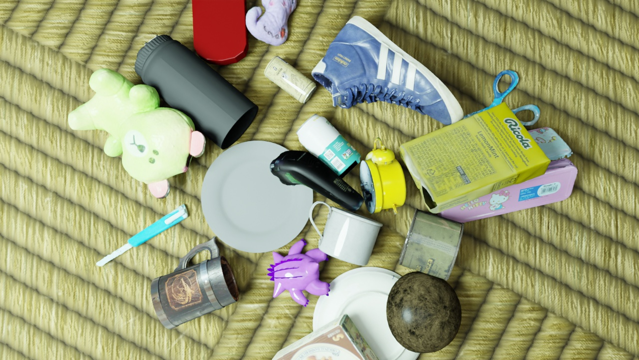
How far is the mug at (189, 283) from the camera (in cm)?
70.4
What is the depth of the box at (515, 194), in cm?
72.8
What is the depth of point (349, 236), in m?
0.659
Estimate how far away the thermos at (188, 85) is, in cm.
70.5
